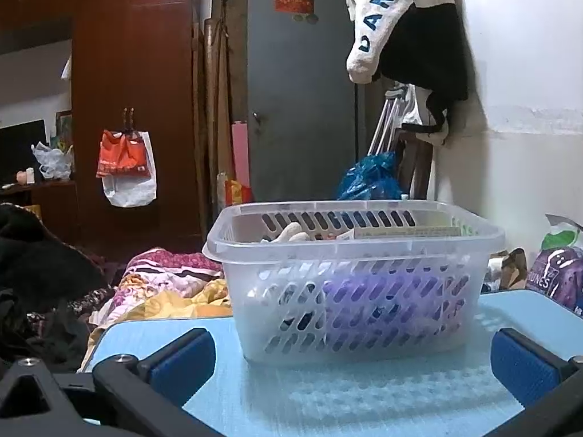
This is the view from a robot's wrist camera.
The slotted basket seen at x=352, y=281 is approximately 24.6 cm in width.
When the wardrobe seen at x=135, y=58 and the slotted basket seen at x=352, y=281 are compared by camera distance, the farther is the wardrobe.
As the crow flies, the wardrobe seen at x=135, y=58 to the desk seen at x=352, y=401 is 250.8 cm.
